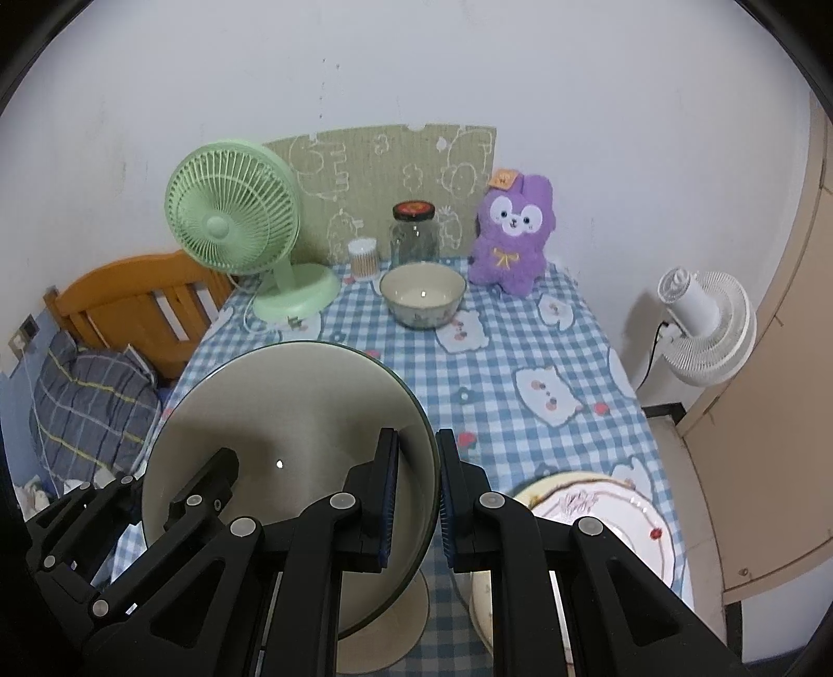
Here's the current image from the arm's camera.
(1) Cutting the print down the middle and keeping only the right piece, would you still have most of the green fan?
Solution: no
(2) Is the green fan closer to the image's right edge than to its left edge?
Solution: no
